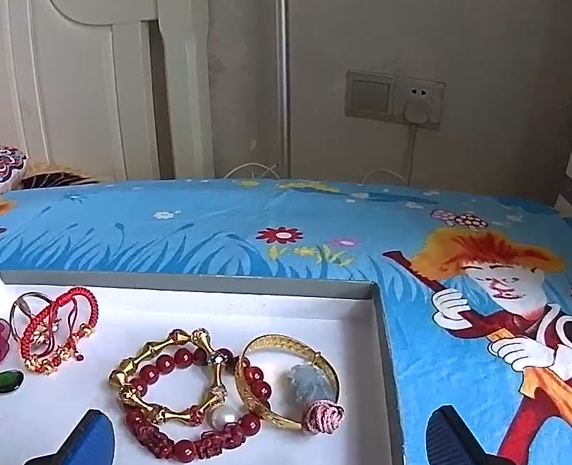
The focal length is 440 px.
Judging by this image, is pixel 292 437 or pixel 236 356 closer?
pixel 292 437

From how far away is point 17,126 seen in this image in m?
0.950

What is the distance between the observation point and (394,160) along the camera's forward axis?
0.803 m

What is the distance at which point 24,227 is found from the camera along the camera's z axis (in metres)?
0.424

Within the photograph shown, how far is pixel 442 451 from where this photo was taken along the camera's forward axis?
0.297 feet

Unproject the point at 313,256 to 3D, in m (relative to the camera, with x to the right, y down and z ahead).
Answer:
(0.023, 0.020, 0.373)

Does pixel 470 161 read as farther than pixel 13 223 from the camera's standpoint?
Yes

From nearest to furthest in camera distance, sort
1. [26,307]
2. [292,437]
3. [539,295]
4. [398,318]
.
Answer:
[292,437] < [26,307] < [398,318] < [539,295]

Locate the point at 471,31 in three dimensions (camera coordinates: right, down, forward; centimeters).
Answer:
(32.2, -36.3, 66.2)

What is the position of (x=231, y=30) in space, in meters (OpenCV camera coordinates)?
(-0.099, -0.393, 0.775)

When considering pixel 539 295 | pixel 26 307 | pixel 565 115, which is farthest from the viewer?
pixel 565 115

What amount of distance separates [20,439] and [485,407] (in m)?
0.271

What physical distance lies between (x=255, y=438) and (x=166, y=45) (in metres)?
0.744

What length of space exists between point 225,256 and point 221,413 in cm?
18.0

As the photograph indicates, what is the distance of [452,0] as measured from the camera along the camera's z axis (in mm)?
648

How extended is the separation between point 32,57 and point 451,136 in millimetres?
930

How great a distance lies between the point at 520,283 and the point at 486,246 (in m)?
0.066

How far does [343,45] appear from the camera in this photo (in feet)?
2.421

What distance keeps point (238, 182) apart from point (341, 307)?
0.269 meters

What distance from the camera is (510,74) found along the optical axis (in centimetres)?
67.1

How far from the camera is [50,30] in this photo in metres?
0.812

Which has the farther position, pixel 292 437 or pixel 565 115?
pixel 565 115

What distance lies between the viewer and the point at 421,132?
767 mm
